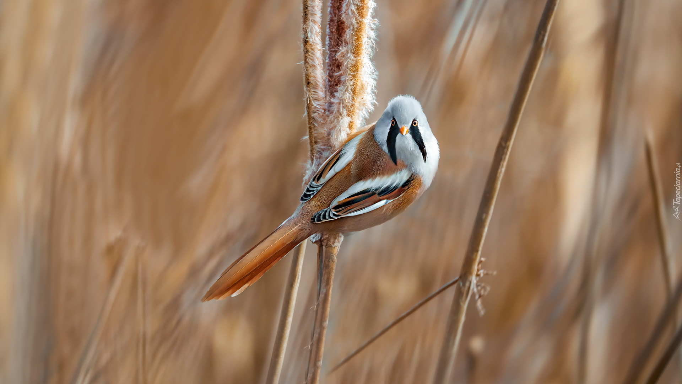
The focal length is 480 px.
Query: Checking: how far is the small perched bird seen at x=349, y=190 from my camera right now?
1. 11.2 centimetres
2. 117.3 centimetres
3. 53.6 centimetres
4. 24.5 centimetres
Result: 4. 24.5 centimetres
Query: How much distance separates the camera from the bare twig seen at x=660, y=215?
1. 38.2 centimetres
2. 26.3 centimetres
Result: 2. 26.3 centimetres
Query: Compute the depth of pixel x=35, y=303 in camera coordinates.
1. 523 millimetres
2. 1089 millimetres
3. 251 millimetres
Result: 3. 251 millimetres
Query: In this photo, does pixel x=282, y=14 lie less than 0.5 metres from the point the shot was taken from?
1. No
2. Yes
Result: 2. Yes
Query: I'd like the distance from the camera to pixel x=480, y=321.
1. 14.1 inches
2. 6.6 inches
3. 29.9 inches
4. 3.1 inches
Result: 1. 14.1 inches
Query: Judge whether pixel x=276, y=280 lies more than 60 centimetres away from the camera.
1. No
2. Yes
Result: 1. No
